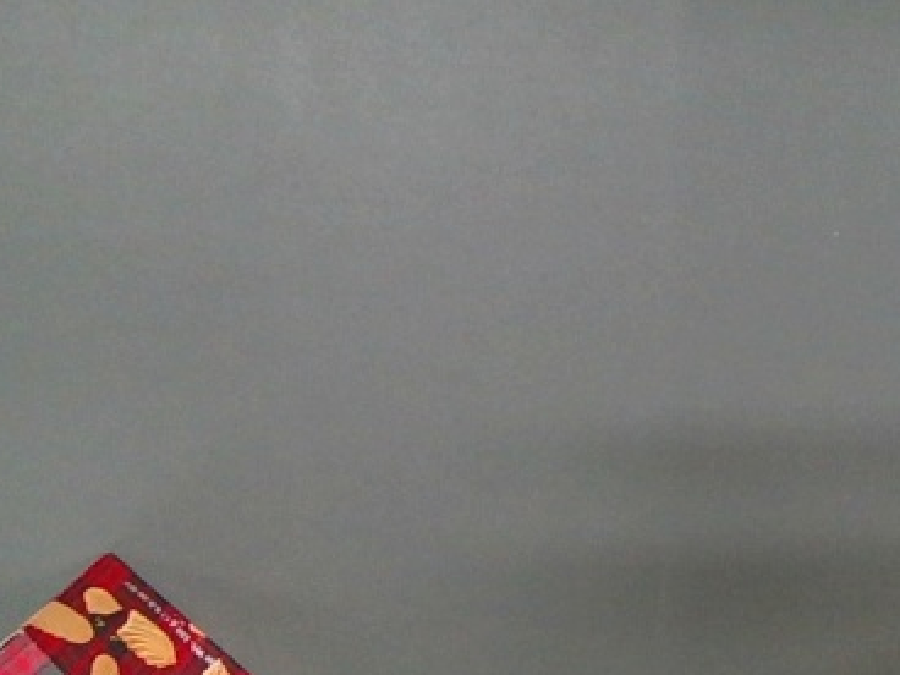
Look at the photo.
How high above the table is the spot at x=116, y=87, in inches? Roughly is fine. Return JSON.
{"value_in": 0}
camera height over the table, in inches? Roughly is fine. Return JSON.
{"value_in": 22}
